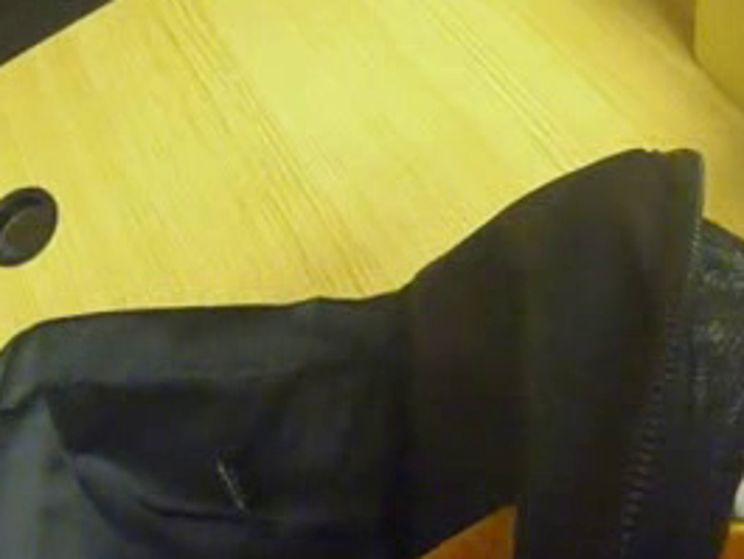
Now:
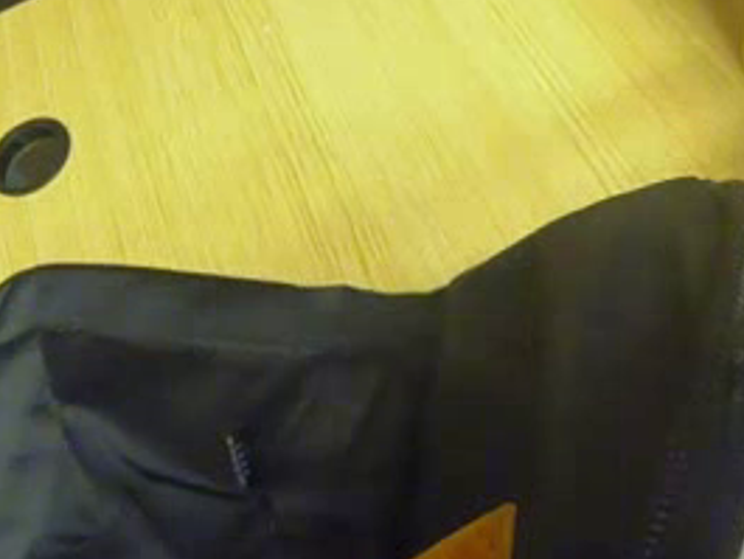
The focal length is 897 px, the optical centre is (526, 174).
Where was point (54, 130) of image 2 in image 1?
[39, 197]
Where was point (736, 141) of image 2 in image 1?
[699, 131]
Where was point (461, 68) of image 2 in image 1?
[425, 91]
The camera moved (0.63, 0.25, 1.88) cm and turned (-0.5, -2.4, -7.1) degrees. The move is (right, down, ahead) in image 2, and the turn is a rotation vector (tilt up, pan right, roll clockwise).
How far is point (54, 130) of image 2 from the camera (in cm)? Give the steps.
Same point in image 1: (39, 197)
Lens distortion: too large to triangulate
Estimated depth ≈ 47.8 cm
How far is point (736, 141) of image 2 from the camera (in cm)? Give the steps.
Same point in image 1: (699, 131)
Lens distortion: small
Corrected for the turn = (699, 131) rotated by (0.5, 2.4, 7.1) degrees = (743, 147)
Disparity in x = 743 - 736 = 7 px, too small to triangulate
Estimated depth ≈ 45.6 cm
